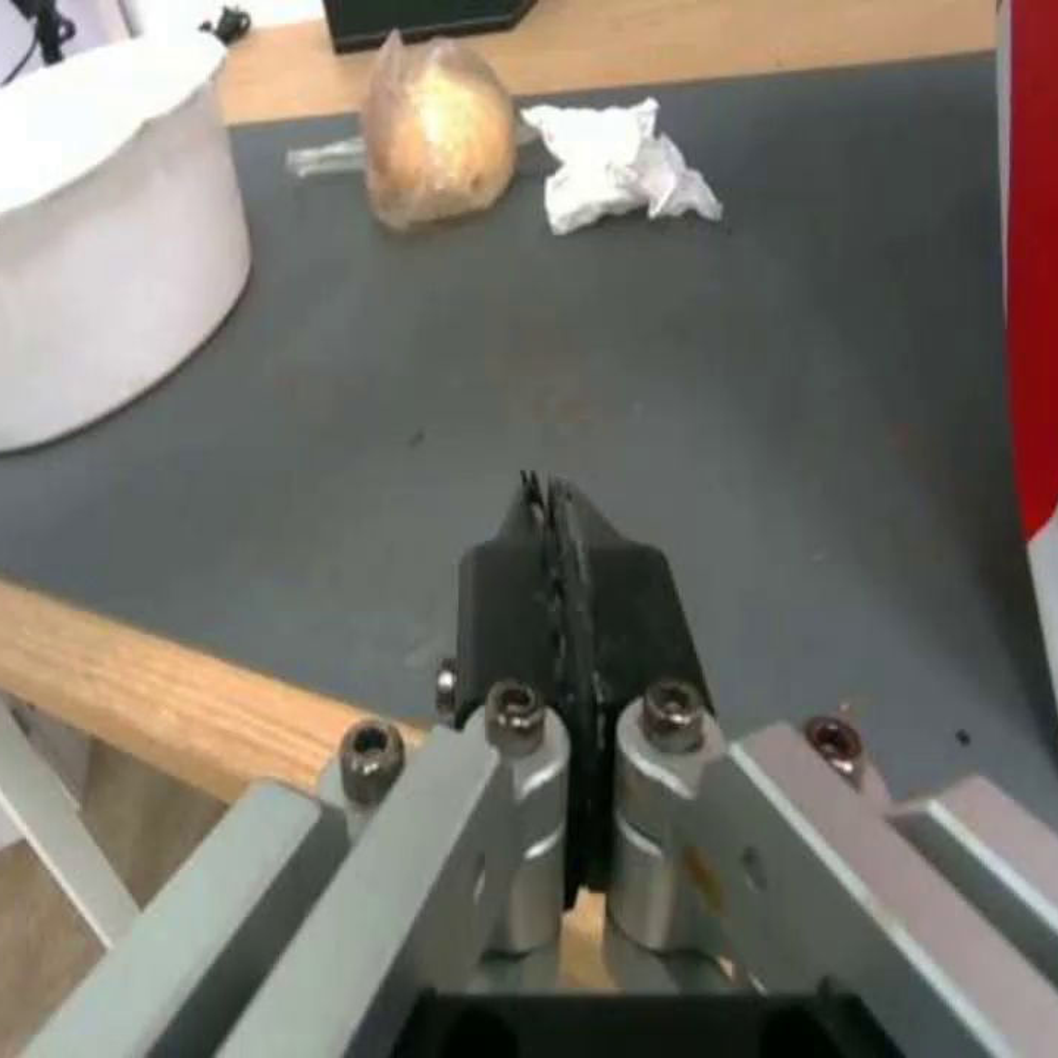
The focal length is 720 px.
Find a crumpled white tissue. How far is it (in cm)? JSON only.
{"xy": [617, 159], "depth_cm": 36.3}
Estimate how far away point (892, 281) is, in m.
0.297
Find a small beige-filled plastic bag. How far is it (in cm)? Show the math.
Pixel: (440, 134)
Opposite edges: (364, 95), (492, 203)
Span in pixels = sqrt((492 - 364)^2 + (203 - 95)^2) = 167 px
Real span ≈ 9.4 cm
Distance = focal length * real span / span in pixels = 720 * 9.4 / 167 = 40.5 cm
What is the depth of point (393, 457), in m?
0.301
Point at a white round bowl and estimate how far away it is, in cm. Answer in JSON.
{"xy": [30, 279], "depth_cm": 31.8}
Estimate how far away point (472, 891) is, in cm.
7.6
